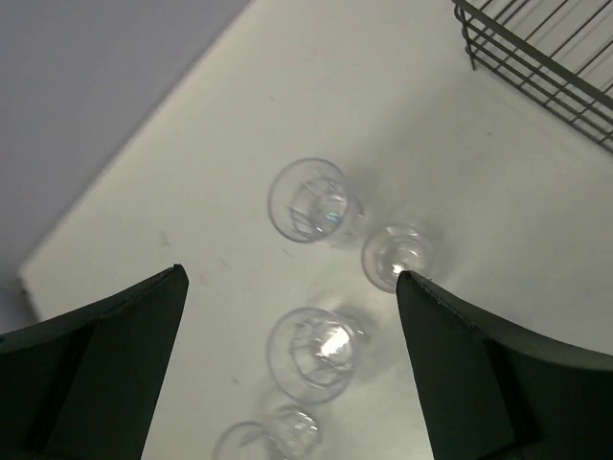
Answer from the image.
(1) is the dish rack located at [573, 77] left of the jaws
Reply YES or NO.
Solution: NO
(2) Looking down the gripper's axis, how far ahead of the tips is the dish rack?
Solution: approx. 19 cm
